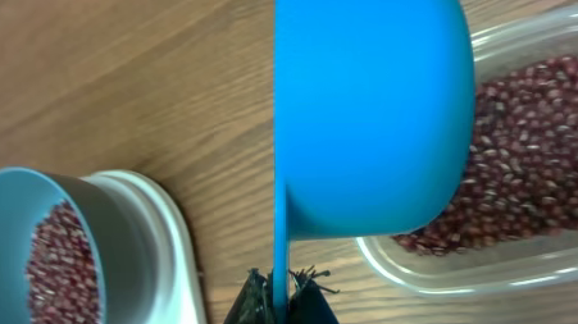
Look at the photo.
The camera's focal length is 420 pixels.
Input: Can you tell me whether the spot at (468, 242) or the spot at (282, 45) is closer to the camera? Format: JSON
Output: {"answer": "spot at (282, 45)"}
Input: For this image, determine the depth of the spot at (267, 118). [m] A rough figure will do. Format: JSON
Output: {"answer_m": 0.32}
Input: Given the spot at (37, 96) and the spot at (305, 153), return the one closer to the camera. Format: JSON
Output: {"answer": "spot at (305, 153)"}
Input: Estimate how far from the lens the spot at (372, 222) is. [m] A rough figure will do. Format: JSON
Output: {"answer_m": 0.10}
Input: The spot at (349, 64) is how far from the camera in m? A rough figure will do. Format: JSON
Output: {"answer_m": 0.08}
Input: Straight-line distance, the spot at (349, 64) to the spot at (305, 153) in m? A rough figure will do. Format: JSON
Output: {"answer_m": 0.02}
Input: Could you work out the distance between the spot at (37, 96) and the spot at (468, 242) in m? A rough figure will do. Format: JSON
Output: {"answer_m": 0.43}
